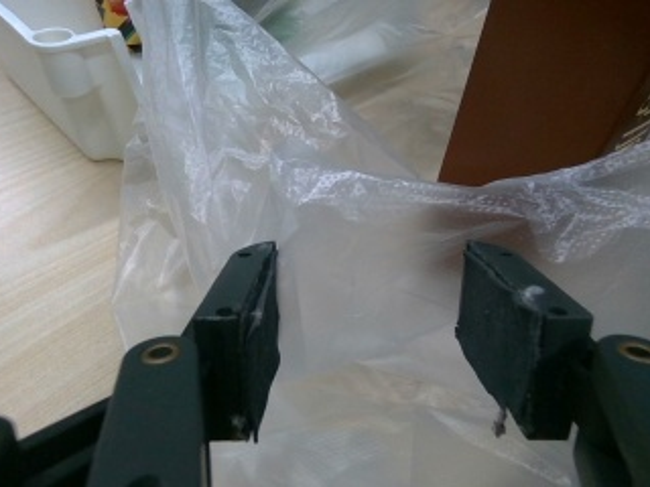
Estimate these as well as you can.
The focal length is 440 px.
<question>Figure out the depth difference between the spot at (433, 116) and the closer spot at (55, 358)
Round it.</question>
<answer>roughly 13 cm</answer>
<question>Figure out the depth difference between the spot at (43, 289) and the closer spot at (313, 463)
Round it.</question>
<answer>roughly 4 cm</answer>
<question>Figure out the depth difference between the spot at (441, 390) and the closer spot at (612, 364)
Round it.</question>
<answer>roughly 11 cm</answer>
